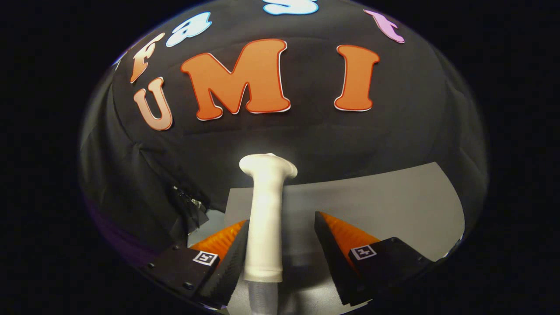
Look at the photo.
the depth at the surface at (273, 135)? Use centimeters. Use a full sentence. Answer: The estimated depth of the surface at (273, 135) from the camera is 58 cm.
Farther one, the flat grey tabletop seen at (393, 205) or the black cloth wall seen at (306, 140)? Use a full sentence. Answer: Out of the flat grey tabletop seen at (393, 205) and the black cloth wall seen at (306, 140), the one further from the camera is the black cloth wall.
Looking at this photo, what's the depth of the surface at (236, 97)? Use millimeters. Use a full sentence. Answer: Relative to the camera, the surface at (236, 97) sits at a depth of 439 mm.
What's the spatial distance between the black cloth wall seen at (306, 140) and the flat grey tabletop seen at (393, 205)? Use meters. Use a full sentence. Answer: The actual distance between the black cloth wall seen at (306, 140) and the flat grey tabletop seen at (393, 205) is close to 0.47 m.
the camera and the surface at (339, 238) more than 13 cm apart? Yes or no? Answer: No
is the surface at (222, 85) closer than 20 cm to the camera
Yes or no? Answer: No
